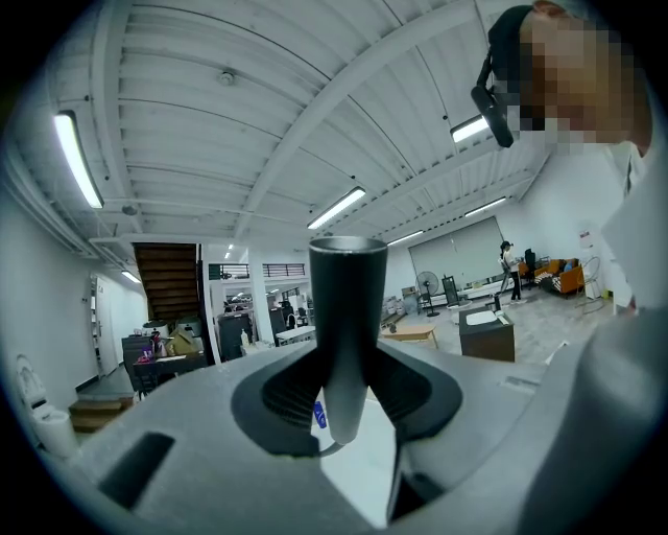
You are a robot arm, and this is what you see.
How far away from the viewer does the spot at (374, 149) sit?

I'd say 1.664 meters.

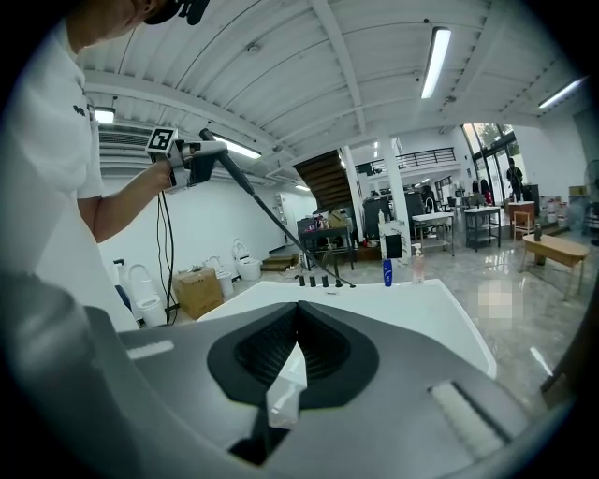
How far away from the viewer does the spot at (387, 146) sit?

I'd say 2.399 meters.

